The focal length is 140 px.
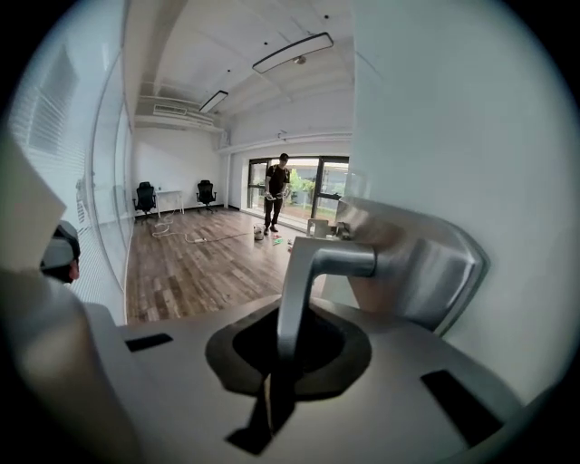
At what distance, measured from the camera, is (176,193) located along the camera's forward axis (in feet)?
12.323

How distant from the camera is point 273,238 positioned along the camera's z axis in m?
2.793

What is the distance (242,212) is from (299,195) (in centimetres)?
220.3

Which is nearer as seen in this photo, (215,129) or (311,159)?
(311,159)

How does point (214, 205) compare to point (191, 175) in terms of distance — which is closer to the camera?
point (191, 175)

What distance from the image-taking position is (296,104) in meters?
2.574

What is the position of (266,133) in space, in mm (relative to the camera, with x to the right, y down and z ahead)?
(-624, -2630, 3301)

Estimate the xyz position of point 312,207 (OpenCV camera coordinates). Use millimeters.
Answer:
(585, -550, 3438)

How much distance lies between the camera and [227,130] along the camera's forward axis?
14.015 ft

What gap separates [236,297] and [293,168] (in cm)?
339.1

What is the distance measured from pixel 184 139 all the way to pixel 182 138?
0.236 ft

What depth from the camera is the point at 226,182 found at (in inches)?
190.44

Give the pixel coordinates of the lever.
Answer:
(299, 291)

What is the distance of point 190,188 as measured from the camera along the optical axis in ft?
13.467

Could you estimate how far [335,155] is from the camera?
2.682 metres

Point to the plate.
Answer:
(416,263)

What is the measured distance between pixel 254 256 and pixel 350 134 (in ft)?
8.620

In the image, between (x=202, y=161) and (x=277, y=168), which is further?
(x=202, y=161)

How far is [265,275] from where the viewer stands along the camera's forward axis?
1.662m
